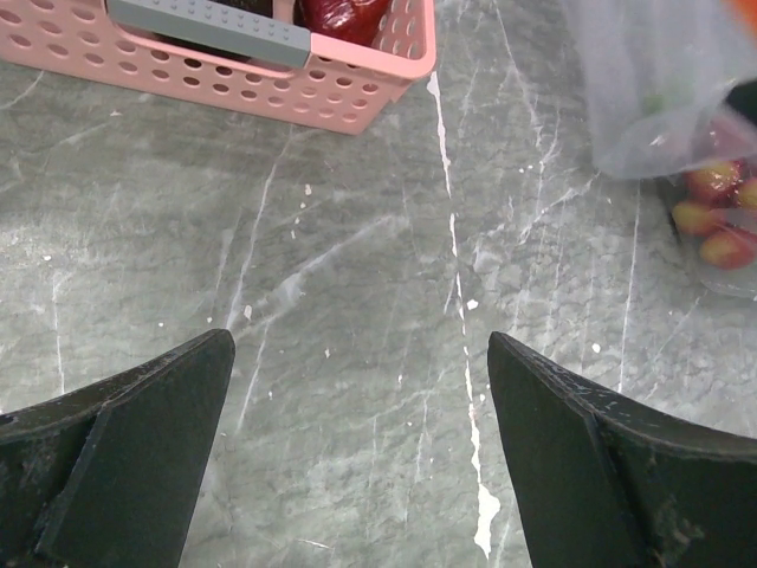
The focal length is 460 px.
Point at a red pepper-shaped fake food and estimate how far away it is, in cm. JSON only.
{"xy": [348, 20], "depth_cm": 26.4}
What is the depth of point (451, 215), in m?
0.316
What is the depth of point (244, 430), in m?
0.233
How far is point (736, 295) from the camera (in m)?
0.418
